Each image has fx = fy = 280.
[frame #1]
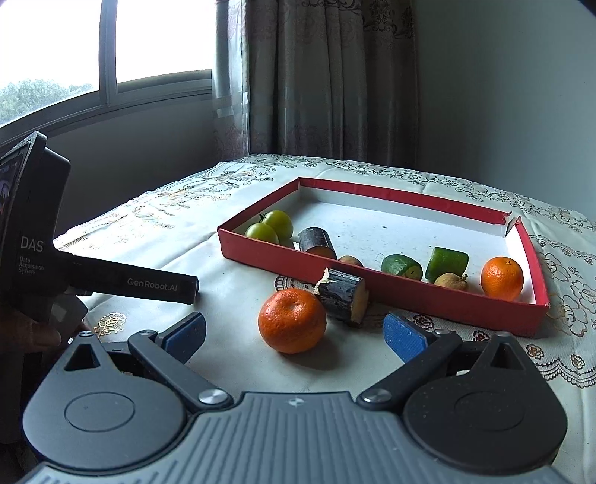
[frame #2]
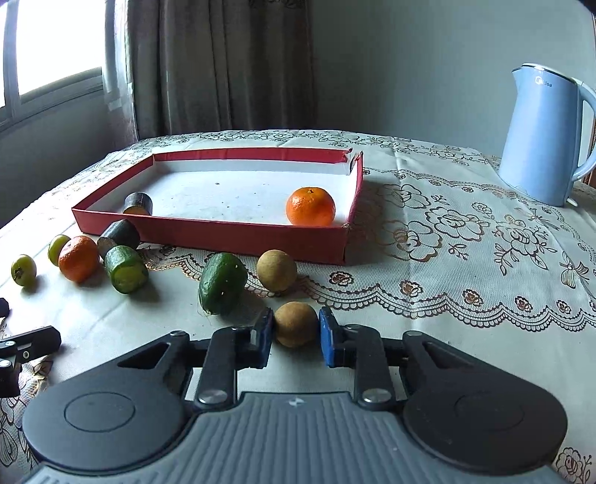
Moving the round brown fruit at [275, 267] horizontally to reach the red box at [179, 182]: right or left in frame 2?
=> left
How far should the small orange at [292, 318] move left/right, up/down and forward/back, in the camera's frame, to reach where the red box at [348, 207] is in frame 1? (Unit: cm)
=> 7.7 right / 10.1 up / 21.7 forward
